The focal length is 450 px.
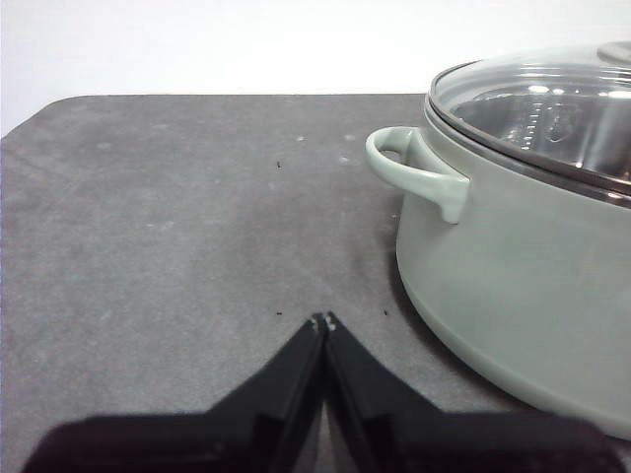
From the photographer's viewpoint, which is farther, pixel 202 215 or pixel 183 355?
pixel 202 215

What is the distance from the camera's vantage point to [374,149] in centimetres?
23.3

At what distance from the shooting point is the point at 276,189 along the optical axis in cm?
45.2

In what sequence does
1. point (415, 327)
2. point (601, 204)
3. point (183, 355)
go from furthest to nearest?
point (415, 327) → point (183, 355) → point (601, 204)

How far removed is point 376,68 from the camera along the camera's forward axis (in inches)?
28.59

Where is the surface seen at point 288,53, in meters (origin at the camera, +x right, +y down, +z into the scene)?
(-0.054, -0.286, 0.700)

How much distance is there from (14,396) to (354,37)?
2.096ft

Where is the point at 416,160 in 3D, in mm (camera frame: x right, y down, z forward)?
(52, -43, 247)

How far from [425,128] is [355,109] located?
43.6 centimetres

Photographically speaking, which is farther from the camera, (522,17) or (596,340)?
(522,17)

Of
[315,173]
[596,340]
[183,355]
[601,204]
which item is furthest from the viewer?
[315,173]

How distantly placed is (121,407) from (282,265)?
0.15 metres

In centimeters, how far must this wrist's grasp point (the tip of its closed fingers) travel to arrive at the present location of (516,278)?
11.2

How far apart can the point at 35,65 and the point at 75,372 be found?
0.60 m

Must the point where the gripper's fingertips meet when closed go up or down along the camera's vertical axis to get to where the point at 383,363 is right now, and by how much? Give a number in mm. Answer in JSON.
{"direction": "down", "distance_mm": 49}

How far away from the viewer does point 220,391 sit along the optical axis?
0.821 feet

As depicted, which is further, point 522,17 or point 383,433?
point 522,17

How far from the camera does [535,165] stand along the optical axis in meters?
0.18

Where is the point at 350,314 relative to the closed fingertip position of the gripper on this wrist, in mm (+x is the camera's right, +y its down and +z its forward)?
(19, 26, 171)

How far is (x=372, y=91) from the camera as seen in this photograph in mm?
746

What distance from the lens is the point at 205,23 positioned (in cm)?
66.4

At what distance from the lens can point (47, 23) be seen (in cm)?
64.3

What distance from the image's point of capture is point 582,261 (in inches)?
7.08

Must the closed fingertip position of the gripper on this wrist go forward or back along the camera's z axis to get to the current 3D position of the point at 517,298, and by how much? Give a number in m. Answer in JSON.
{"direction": "forward", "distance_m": 0.072}

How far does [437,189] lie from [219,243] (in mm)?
213

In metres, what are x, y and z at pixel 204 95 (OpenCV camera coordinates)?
(-0.188, -0.227, 0.716)

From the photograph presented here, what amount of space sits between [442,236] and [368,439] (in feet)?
0.57
